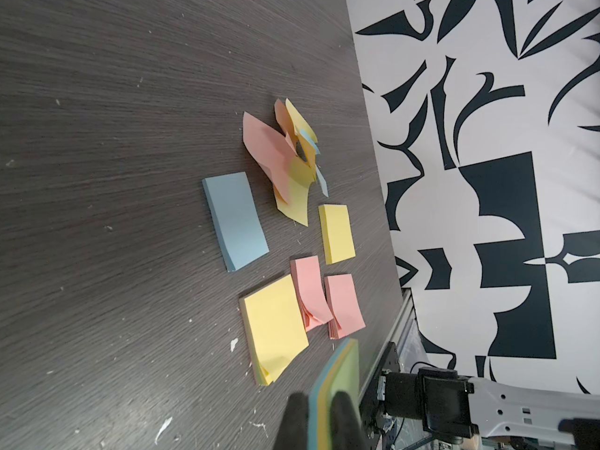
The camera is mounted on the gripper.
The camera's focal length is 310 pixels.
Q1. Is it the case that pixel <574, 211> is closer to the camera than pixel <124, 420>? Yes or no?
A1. no

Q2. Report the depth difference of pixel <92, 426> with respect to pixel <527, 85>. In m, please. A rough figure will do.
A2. -0.43

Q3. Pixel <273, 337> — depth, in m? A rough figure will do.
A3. 0.30

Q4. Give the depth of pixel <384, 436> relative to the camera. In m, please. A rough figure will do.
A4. 0.49

